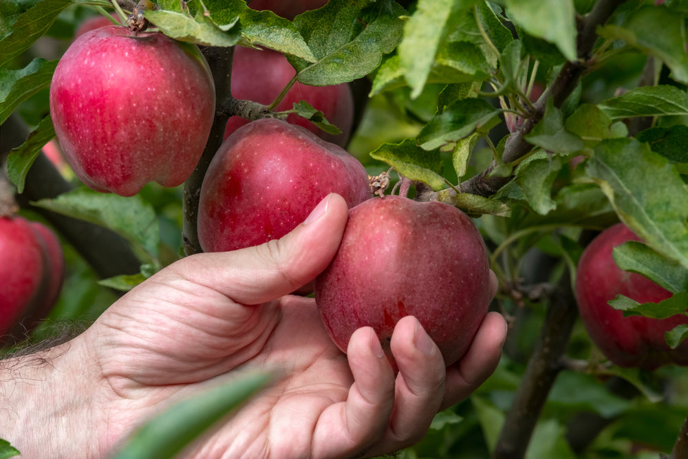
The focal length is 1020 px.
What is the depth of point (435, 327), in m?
0.402
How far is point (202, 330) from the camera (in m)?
0.457
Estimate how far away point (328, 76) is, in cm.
43.3
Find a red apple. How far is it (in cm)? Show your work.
Location: (407, 274)
Edge pixels: (316, 278), (488, 274)
Span in pixels = sqrt((488 - 316)**2 + (278 - 274)**2) = 172 px
Real span ~ 6.8 cm
Depth = focal length * real span / span in pixels = 1020 * 6.8 / 172 = 40.3 cm
